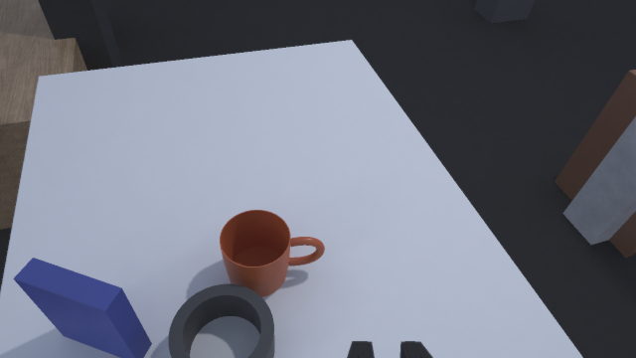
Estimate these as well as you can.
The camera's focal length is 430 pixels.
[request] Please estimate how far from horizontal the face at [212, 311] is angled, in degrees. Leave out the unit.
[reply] 90
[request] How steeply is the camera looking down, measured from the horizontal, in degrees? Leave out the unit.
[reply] 47
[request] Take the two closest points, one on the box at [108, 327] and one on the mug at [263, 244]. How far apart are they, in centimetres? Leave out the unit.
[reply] 10
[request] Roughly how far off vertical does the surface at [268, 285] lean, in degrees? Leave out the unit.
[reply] 4
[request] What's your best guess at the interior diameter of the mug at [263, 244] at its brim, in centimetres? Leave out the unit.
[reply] 8
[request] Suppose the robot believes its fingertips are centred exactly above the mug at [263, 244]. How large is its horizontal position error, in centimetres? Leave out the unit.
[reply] 24
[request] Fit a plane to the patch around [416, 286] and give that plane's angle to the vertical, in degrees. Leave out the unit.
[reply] 90
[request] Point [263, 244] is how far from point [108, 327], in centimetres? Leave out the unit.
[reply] 20
